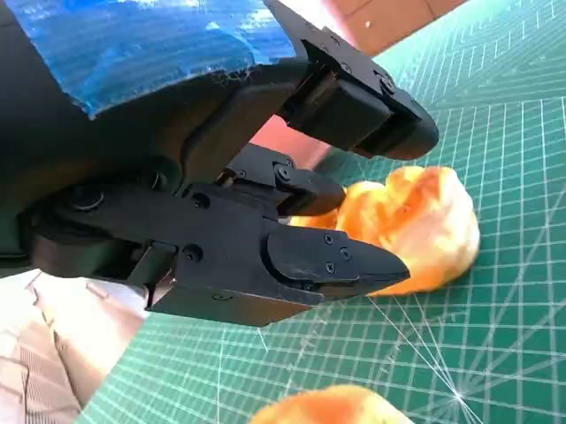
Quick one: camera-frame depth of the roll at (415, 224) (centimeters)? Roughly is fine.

Around 15 centimeters.

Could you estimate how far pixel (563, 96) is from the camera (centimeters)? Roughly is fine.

Around 20 centimeters.

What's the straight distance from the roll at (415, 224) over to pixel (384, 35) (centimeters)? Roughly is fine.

Around 197 centimeters.

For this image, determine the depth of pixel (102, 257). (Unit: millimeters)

Around 66 millimeters.

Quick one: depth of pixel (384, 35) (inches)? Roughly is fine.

Around 71 inches.

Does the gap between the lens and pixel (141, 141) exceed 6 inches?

No.

